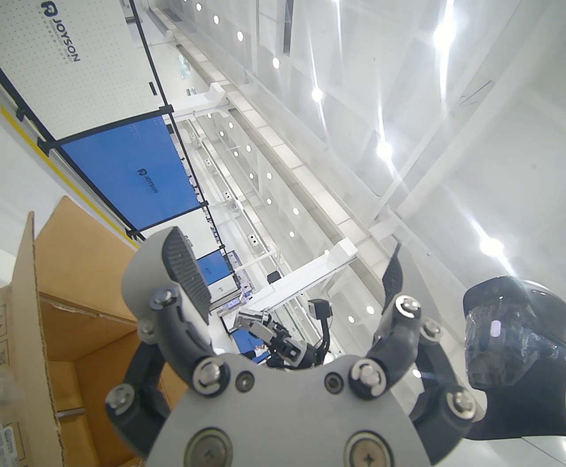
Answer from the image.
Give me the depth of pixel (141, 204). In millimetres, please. Its depth is about 2549 millimetres.
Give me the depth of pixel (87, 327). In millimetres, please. Its depth is about 332 millimetres.
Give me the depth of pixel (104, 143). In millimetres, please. Its depth is about 1852 millimetres.
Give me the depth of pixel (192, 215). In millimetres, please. Its depth is about 3130 millimetres.
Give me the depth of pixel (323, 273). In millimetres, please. Its depth is about 5571 millimetres.
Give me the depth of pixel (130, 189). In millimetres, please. Its depth is about 2320 millimetres.
